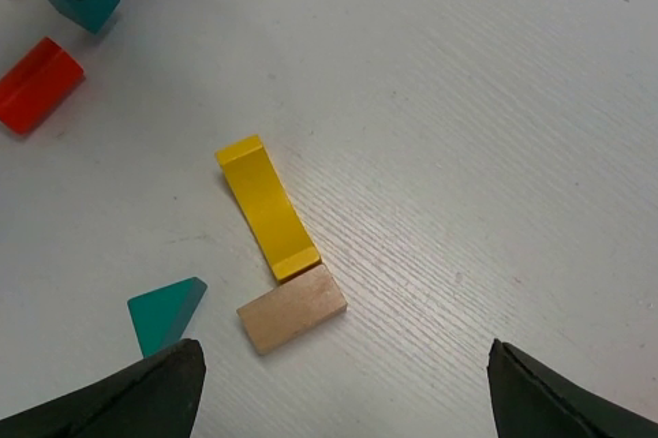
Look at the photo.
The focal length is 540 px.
**Suppose the gripper grabbed at its current spot and missed the teal block near x=89, y=12; from the camera's view, was the miss to the right or left of the teal block near x=89, y=12?**
Right

**Suppose the image is a map with north at the top. Is the teal triangle north of the teal block near x=89, y=12?**
No

**Which side, left or right, should the arm veer to avoid clipping the teal block near x=89, y=12?**
Right

**To get the teal triangle out of the picture by the longest sideways route, do I slide it right or left?**
Right

**If this photo were flipped vertically, which side of the teal triangle would the red block near x=41, y=81 appear on, right or left?**
Left

**Scanning the image left to right, which of the red block near x=41, y=81 or the yellow block near x=290, y=251 would the arm reach last?**
The yellow block

